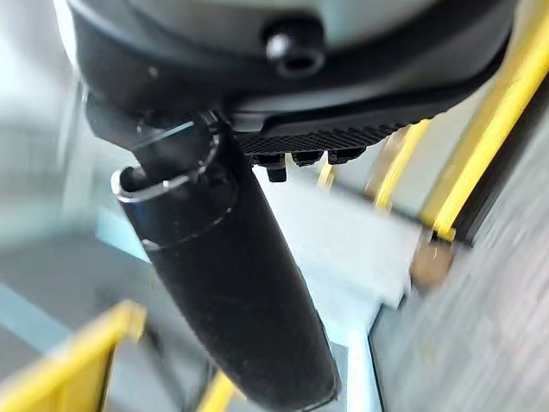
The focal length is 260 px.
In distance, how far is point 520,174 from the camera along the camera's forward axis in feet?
3.93

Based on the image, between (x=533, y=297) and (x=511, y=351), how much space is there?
0.671 ft

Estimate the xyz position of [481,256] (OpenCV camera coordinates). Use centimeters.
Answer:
(98.2, 24.3, 124.5)

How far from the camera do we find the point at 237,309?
0.07 metres

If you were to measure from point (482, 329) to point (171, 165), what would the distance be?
56.85 inches

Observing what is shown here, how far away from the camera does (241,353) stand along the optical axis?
0.07m

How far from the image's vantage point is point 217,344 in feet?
0.22

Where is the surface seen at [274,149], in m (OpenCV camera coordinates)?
(0.000, -0.020, 0.092)

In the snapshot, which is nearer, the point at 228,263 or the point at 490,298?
the point at 228,263

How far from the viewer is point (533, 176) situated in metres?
1.11

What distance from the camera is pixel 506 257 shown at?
1091 millimetres

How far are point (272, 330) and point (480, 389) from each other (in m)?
1.36

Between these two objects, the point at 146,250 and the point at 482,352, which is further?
the point at 482,352

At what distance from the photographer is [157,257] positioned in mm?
61

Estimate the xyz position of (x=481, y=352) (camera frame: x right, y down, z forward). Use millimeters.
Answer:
(829, 590, 1032)

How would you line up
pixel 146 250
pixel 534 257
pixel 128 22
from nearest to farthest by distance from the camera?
1. pixel 128 22
2. pixel 146 250
3. pixel 534 257

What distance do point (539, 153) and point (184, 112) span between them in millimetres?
1579

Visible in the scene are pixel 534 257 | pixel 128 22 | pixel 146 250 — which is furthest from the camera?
pixel 534 257

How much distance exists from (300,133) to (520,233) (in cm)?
142.0

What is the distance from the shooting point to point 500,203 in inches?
49.53

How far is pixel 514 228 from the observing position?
110.6cm

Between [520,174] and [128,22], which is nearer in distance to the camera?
[128,22]

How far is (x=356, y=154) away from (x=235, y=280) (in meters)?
0.09
